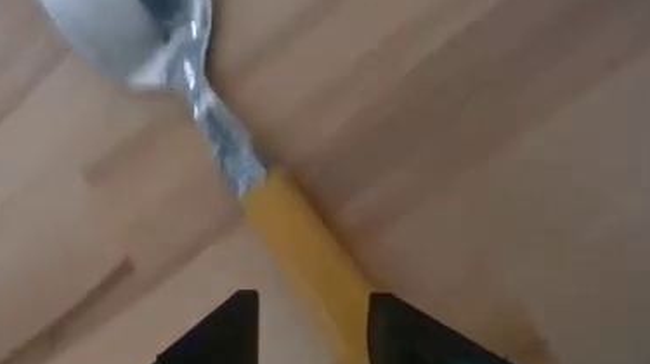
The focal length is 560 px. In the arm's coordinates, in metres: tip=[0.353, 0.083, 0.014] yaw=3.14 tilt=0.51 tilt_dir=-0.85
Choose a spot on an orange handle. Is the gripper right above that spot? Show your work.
Orange handle: pixel (302, 248)
Spot straight below the gripper: (337, 317)
Offset right in the image ~ -0.008 m
Offset up in the image ~ 0.014 m
Image right, in the arm's axes = (cos(yaw), sin(yaw)) = (cos(3.14), sin(3.14)) = (-1.000, 0.002)
Image up, in the arm's axes = (-sin(yaw), cos(yaw)) = (-0.002, -1.000)
Move = offset right * image right + offset up * image up = -0.008 * (-1.000, 0.002) + 0.014 * (-0.002, -1.000) = (0.008, -0.014) m
New position = tip + move = (0.353, 0.083) + (0.008, -0.014) = (0.361, 0.069) m
Distance to move = sqrt(0.008**2 + (-0.014)**2) = 0.016 m
Lined up (within 0.02 m)? 0.016 < 0.02, so yes
